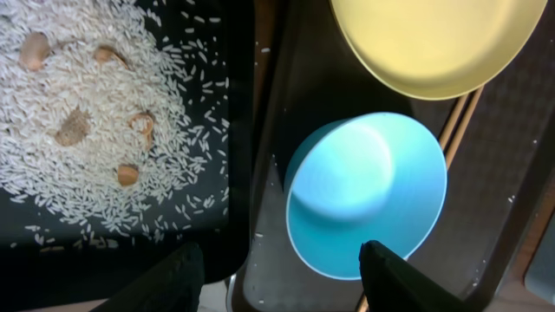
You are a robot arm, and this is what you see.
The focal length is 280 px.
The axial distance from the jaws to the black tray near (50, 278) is 5.0 centimeters.
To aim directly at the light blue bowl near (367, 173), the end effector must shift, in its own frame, down.
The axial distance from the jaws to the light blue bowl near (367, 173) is 13.3 centimeters.
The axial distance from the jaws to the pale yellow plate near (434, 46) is 16.5 centimeters.
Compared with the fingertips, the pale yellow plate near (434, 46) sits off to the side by 12.2 centimeters to the right.
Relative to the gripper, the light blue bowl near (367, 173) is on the right.
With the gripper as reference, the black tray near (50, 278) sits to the left.
